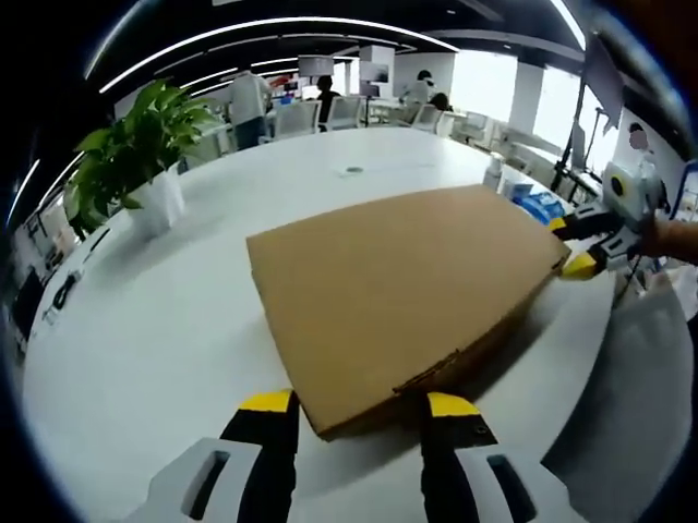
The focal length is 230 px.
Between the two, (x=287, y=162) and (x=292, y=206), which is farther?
(x=287, y=162)

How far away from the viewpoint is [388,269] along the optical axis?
140 millimetres

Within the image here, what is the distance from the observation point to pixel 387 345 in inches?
4.19

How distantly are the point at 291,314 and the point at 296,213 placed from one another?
0.973ft

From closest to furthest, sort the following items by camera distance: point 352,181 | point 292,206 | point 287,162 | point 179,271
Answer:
1. point 179,271
2. point 292,206
3. point 352,181
4. point 287,162

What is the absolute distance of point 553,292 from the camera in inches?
10.14

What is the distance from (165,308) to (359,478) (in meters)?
0.305

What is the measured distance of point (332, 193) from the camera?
0.421 metres

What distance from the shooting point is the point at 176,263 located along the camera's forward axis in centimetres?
28.8

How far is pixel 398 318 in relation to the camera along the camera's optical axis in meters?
0.117

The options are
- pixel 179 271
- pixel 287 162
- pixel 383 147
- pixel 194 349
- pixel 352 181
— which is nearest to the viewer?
pixel 194 349

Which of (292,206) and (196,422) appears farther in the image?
(292,206)

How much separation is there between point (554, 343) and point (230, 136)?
11.396 ft

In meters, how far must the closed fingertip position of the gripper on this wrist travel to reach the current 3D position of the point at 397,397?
0.037

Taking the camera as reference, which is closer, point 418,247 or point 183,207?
point 418,247

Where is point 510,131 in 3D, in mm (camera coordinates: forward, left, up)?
(2944, -2855, 2944)

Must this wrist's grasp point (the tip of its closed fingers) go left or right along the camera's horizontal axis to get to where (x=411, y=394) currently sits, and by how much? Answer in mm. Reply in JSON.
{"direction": "right", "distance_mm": 28}

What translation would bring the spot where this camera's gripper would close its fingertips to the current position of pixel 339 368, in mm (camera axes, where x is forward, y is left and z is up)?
(-26, 7, 13)

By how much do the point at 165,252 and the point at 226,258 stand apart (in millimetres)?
171

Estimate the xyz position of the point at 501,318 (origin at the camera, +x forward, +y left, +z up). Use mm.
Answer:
(117, -83, -20)

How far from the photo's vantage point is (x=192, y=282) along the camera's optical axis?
26.0 centimetres

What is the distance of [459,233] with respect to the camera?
16.9 cm

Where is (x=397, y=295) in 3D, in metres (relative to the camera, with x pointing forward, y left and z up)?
(0.126, -0.020, -0.006)

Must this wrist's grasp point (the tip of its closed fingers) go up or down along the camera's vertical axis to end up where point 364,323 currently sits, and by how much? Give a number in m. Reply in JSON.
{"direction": "up", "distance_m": 0.032}

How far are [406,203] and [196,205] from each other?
50.5cm

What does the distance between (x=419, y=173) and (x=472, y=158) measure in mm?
378

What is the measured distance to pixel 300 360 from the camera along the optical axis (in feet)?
0.332
